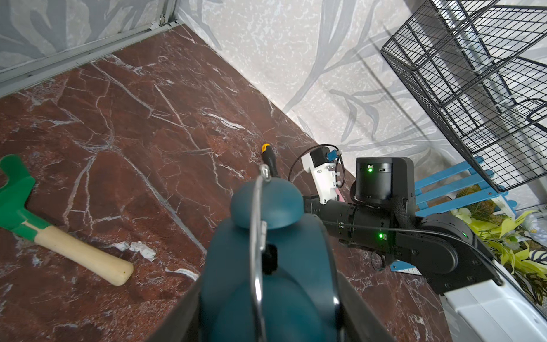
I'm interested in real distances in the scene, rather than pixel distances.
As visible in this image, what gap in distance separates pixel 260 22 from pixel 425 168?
66.6cm

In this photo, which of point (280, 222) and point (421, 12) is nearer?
point (280, 222)

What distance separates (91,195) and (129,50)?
27.1 cm

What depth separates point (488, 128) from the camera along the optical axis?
51.9cm

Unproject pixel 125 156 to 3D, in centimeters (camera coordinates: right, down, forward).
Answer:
(-21.2, -1.9, 27.8)

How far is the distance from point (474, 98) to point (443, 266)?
19.59 inches

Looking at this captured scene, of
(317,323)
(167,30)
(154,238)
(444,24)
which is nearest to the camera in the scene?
(317,323)

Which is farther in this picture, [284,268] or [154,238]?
[154,238]

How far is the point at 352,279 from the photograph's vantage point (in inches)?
17.97

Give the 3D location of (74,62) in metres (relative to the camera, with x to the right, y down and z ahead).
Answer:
(-0.301, -0.154, 0.295)

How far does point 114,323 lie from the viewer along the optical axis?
0.202 meters

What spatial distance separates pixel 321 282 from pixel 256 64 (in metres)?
0.592

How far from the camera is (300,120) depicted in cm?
64.9

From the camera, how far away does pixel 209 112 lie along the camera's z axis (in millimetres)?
415

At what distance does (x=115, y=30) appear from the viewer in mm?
409

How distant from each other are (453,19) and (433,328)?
73.9 cm

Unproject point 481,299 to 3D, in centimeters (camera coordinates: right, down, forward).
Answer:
(21.3, 12.3, 20.3)

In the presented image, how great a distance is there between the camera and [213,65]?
49.7 cm

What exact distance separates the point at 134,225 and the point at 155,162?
9.4 cm

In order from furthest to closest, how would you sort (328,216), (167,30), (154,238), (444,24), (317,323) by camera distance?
(167,30)
(444,24)
(328,216)
(154,238)
(317,323)

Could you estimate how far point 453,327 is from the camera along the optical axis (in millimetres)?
654

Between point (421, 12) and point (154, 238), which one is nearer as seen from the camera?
point (154, 238)

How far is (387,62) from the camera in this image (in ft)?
1.474
